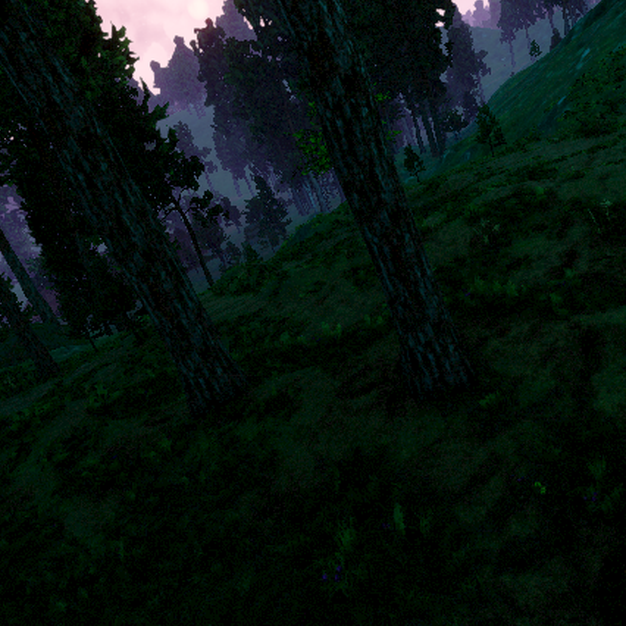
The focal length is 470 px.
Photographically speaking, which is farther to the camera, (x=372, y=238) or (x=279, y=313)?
(x=279, y=313)

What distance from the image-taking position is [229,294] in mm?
21008

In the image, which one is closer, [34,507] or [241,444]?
[241,444]

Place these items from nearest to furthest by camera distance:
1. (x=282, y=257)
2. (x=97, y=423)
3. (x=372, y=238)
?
(x=372, y=238), (x=97, y=423), (x=282, y=257)

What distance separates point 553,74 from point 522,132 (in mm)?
9327

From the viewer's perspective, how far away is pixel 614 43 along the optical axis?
3040 cm

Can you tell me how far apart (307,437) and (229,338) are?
833 cm

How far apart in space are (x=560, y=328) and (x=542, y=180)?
1045 centimetres

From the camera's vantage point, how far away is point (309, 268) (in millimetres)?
15695

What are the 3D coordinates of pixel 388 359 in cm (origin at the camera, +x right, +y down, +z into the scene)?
(114, 68, 708)

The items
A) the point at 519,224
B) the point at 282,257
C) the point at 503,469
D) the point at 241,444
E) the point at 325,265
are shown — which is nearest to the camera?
the point at 503,469

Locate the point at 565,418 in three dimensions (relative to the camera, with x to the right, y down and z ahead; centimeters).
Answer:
(261, 107, 486)

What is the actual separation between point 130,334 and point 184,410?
13848mm

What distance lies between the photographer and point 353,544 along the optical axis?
174 inches

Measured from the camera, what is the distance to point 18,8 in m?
5.93

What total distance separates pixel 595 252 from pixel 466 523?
6516 mm

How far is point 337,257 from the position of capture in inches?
611

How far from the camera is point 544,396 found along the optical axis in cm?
521

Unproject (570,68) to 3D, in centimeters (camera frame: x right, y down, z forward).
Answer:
(1982, -1882, 3424)

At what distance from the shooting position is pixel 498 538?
13.6 ft

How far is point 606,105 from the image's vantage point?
26.5m

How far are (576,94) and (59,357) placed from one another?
134ft
